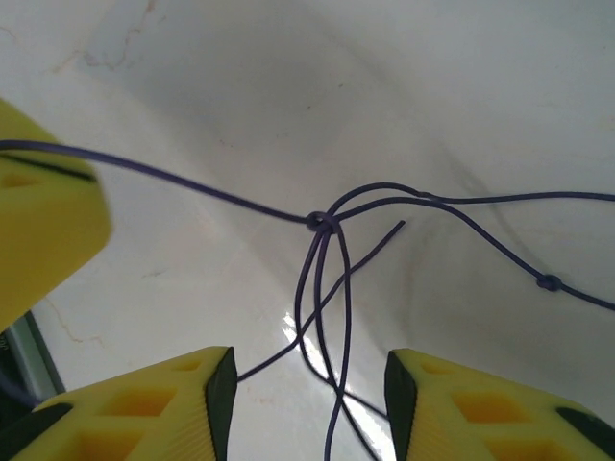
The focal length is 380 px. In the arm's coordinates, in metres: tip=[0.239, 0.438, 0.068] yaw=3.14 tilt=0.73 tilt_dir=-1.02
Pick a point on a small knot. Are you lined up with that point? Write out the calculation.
Small knot: at (550, 282)
Going straight down, the gripper lands at: (371, 338)
Offset right in the picture ≈ 0.059 m
Offset up in the picture ≈ 0.021 m
Picture right, in the arm's axes = (cos(yaw), sin(yaw)) = (cos(3.14), sin(3.14)) = (-1.000, 0.002)
Picture up, in the arm's axes = (-sin(yaw), cos(yaw)) = (-0.002, -1.000)
Move = offset right × picture right + offset up × picture up = 0.059 × (-1.000, 0.002) + 0.021 × (-0.002, -1.000) = (-0.059, -0.021) m
Target = tip + move = (0.239, 0.438) + (-0.059, -0.021) = (0.180, 0.417) m
Distance to move = √((-0.059)² + (-0.021)²) = 0.063 m
Lined up (within 0.02 m)? 0.063 ≥ 0.02, so no
